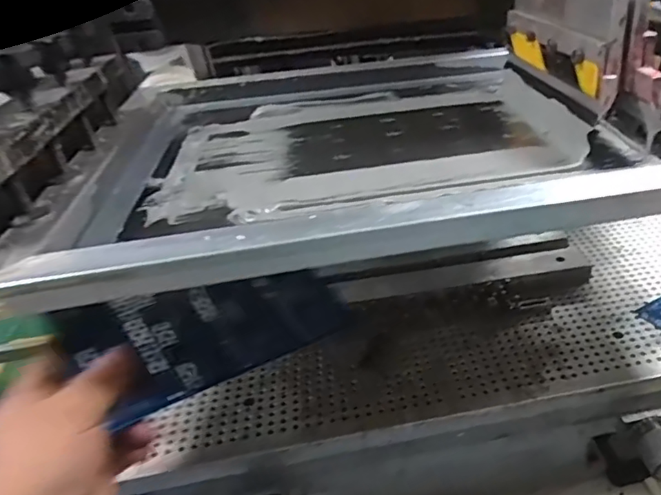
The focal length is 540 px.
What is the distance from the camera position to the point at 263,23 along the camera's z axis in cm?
69.1

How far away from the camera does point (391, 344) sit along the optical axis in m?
0.503

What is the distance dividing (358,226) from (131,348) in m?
0.188

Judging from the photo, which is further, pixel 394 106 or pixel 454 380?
pixel 394 106

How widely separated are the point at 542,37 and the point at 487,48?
24.0cm

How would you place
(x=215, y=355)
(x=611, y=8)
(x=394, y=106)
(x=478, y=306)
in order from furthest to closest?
(x=394, y=106)
(x=478, y=306)
(x=215, y=355)
(x=611, y=8)

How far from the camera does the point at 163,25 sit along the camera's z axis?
26.62 inches

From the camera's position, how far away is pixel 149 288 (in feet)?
1.051

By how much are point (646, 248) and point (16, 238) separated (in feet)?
1.923

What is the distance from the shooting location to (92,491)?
0.350m

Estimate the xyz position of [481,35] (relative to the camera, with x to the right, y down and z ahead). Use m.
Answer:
(0.187, -0.255, 0.668)

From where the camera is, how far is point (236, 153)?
0.511 meters

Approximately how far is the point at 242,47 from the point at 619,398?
1.880 feet

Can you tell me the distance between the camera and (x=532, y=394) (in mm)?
418

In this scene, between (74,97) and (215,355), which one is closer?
(215,355)

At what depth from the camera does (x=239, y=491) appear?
45.0 cm

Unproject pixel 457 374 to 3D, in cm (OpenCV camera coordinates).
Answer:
(11.3, 11.3, 45.7)

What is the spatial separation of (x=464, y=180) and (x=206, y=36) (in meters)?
0.417

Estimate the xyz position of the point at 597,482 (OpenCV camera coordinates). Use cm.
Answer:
(29.4, 25.9, 52.4)

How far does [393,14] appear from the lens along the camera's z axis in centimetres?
68.5

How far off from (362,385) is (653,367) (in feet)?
0.845

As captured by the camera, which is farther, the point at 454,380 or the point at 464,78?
the point at 464,78

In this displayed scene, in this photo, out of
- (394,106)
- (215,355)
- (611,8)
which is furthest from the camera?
(394,106)
